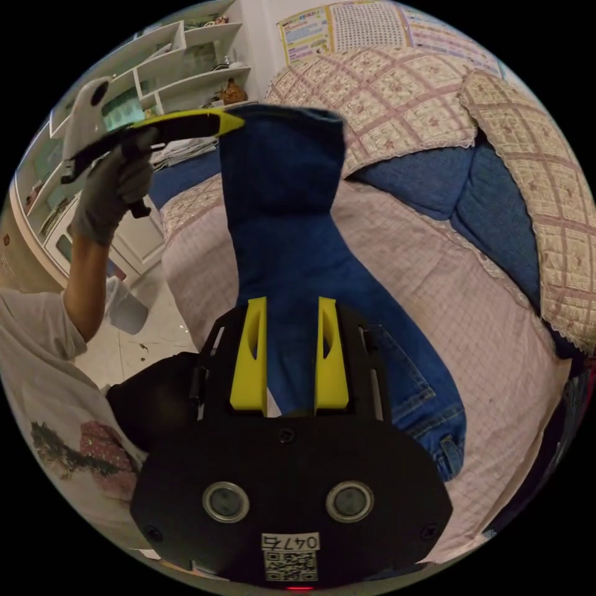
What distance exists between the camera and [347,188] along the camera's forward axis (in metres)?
0.498

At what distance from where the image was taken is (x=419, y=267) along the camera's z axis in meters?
0.319

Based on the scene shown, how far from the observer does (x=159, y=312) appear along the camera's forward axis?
116.8 centimetres

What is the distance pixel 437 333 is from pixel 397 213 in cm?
34.8

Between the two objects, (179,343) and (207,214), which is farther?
(179,343)

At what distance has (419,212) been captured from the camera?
43.8 centimetres

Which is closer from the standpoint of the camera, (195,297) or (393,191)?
(195,297)

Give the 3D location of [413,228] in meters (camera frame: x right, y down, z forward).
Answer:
(0.304, -0.195, 0.380)

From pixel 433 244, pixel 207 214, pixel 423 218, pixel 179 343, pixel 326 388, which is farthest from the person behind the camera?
pixel 179 343

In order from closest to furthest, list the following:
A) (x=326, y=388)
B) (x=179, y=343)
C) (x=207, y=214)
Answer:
1. (x=326, y=388)
2. (x=207, y=214)
3. (x=179, y=343)

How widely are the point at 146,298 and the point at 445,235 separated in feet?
6.741

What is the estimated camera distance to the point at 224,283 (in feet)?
1.157

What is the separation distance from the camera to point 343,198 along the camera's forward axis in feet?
1.542

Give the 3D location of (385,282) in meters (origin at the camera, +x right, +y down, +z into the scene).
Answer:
(0.170, -0.038, 0.313)

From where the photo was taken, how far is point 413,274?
12.36 inches

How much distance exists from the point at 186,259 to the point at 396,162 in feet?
2.278

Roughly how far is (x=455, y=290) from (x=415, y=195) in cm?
33.1

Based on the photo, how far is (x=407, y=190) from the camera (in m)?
0.410

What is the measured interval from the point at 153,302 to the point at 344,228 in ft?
5.447

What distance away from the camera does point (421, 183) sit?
368 mm

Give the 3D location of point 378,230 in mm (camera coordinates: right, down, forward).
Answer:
(200, -181, 390)

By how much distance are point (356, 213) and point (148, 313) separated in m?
1.696

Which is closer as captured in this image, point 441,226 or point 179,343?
point 441,226
